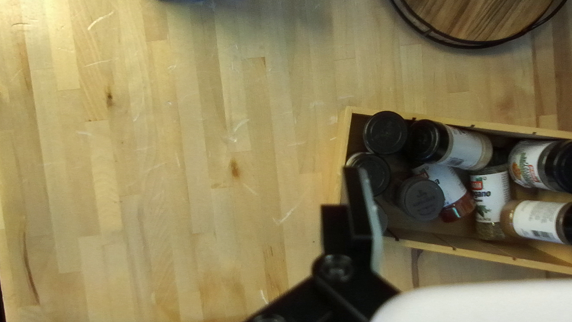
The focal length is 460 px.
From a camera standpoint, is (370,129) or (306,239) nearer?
(370,129)

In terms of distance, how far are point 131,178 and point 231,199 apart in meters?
0.13

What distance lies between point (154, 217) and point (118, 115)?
0.437ft

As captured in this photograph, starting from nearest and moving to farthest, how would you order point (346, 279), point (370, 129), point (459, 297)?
point (459, 297) → point (346, 279) → point (370, 129)

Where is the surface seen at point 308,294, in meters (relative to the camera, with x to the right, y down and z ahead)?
(0.006, 0.033, 0.113)

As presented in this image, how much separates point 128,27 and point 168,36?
49mm

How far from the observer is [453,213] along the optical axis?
53.8 cm

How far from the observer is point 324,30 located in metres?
0.57

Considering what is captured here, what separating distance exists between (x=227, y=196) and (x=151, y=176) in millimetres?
98

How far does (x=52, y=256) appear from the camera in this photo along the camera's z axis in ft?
1.91

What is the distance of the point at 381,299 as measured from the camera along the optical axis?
0.10 metres

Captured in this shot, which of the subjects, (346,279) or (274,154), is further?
(274,154)

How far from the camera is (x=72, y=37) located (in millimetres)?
571

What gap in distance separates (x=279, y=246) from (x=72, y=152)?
11.03 inches

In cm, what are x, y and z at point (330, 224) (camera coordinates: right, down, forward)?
(1.4, 2.0, 14.3)

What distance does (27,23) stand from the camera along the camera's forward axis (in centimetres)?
57.0

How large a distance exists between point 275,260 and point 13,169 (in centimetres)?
34.2

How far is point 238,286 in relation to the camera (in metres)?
0.58

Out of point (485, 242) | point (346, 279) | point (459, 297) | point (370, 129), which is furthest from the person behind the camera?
point (485, 242)

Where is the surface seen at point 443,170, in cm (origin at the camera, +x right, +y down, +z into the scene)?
(18.0, 1.1, 51.2)

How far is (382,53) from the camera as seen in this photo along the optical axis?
0.57 metres

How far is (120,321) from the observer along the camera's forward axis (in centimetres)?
58.5

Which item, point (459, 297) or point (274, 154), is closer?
point (459, 297)
